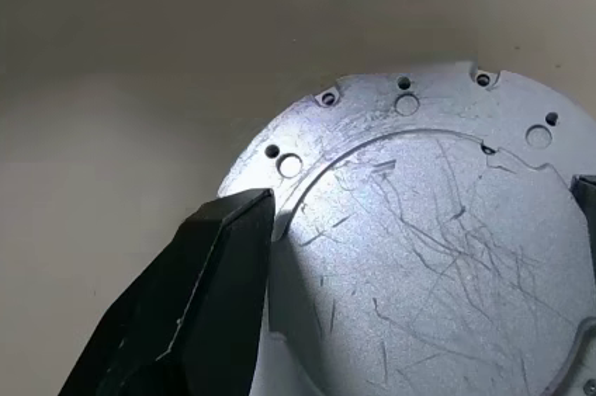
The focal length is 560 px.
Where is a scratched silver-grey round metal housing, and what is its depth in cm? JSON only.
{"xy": [432, 291], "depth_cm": 9.6}
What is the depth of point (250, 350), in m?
0.09
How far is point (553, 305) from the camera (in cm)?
9.3
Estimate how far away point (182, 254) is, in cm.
7.3
